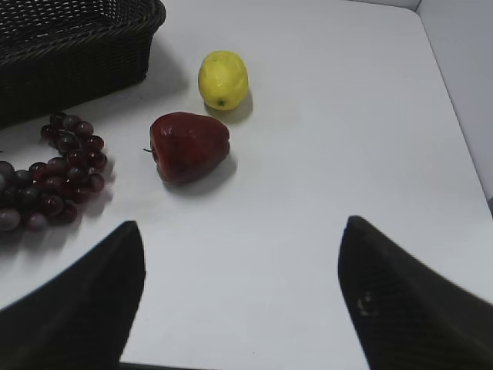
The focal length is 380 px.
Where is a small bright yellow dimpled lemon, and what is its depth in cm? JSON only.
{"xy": [224, 79], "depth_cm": 42.7}
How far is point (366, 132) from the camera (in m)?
0.471
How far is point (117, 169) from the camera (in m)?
0.409
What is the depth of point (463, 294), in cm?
7.9
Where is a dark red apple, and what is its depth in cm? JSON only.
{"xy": [189, 147], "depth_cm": 36.1}
